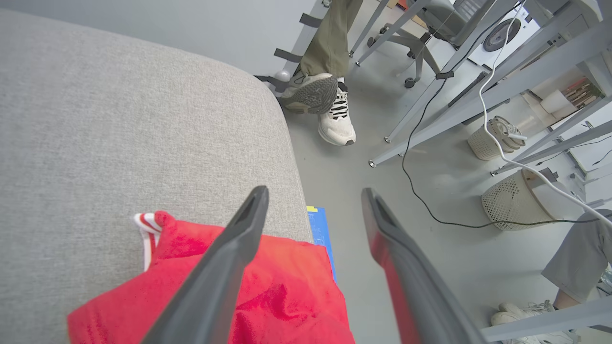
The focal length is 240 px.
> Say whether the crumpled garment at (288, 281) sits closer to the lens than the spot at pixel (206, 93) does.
Yes.
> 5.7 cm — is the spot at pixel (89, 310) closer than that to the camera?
No.
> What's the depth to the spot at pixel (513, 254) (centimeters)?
Approximately 110.2 cm.
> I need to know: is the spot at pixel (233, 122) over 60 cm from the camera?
No.
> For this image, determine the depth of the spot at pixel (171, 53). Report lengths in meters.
Maybe 0.310 m.
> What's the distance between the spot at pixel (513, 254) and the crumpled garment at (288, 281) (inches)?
About 55.5 in apart.
